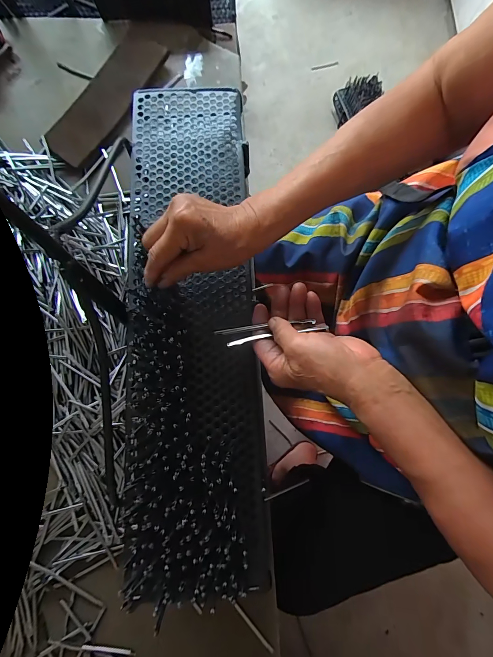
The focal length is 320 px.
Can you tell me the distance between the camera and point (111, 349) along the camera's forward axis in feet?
1.428

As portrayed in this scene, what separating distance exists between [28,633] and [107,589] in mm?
101

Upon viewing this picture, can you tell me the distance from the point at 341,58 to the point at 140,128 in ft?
3.714

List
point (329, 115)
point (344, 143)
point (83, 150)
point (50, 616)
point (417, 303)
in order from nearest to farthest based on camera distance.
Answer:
point (417, 303), point (344, 143), point (50, 616), point (83, 150), point (329, 115)

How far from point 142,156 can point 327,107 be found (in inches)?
39.31

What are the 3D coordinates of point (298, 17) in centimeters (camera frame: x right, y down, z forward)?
(19.5, -116.7, 118.7)

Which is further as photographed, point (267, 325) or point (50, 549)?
point (50, 549)

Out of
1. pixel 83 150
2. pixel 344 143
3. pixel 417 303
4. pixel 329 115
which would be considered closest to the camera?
pixel 417 303

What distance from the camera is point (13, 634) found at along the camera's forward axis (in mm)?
395

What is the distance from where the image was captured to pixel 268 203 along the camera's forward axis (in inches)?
12.11

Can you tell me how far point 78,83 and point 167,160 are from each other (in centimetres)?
29.7

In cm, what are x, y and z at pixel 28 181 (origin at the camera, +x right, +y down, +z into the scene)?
(-33.6, -22.8, 48.8)

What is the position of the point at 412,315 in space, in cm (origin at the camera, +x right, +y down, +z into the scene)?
(13.9, -1.1, 26.6)

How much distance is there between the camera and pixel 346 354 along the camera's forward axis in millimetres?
263

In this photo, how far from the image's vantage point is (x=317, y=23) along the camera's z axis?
117.7 centimetres

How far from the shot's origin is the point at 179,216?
0.272 meters

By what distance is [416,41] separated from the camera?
44.26 inches

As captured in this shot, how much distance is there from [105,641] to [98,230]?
1.778ft

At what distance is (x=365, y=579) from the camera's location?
1.385 ft

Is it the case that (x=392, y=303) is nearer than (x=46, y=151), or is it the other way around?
(x=392, y=303)

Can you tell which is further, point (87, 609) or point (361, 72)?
point (361, 72)

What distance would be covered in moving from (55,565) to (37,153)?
596 millimetres

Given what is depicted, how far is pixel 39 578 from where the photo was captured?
1.297ft
